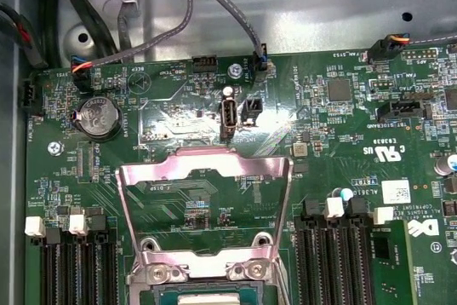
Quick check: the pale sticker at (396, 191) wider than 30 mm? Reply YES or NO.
NO
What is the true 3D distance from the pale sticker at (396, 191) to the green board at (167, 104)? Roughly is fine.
approx 12 cm
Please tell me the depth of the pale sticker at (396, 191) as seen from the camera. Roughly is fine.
Somewhere near 16 cm.
